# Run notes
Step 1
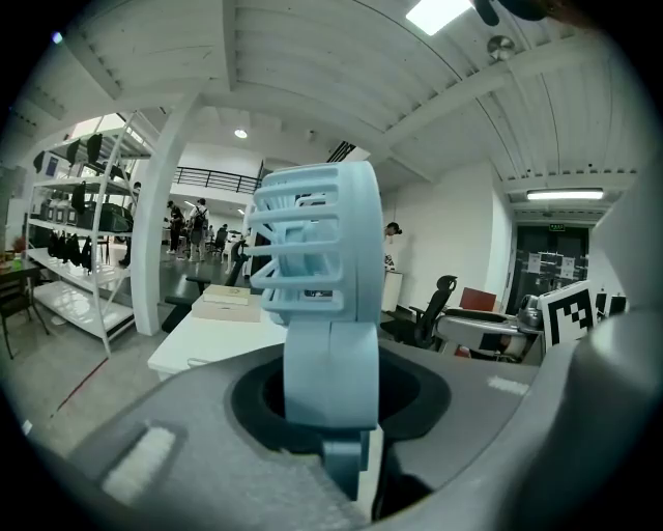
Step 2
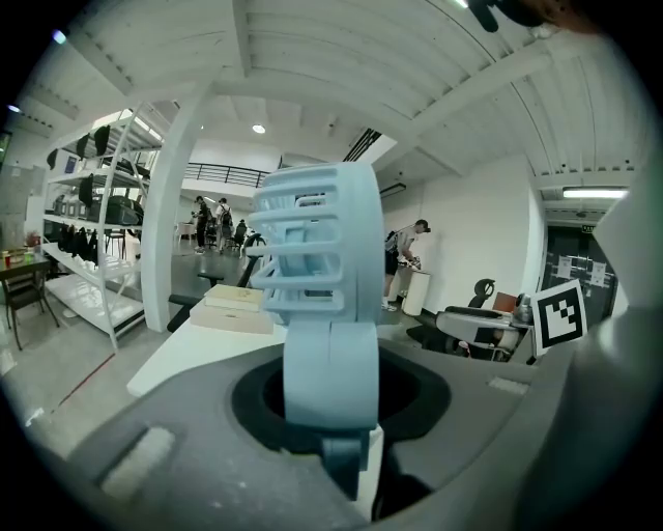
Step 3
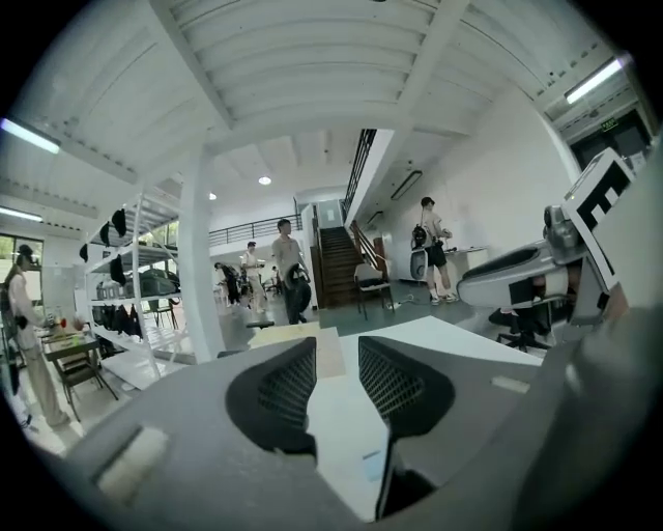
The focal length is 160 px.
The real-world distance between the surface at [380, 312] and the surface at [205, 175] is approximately 2.89 meters.
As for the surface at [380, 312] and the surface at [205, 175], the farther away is the surface at [380, 312].
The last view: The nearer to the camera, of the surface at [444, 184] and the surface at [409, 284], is the surface at [444, 184].
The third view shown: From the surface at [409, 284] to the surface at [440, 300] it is 1.89 meters.
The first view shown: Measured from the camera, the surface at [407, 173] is 2.46 meters away.
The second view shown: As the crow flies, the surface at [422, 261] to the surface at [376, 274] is 3.00 meters.
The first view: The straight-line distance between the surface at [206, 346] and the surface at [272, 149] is 7.14 meters.
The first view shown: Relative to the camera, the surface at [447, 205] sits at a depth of 2.05 meters.
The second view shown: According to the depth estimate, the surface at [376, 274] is 0.07 meters from the camera.
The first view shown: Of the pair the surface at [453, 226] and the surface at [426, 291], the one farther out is the surface at [426, 291].
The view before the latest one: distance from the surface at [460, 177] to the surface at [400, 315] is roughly 2.43 meters
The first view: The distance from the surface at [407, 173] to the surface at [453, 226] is 1.26 meters.
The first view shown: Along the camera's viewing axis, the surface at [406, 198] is 2.84 meters out.
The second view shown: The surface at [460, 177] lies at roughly 1.91 meters from the camera.
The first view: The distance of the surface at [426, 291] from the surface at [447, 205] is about 1.41 meters.
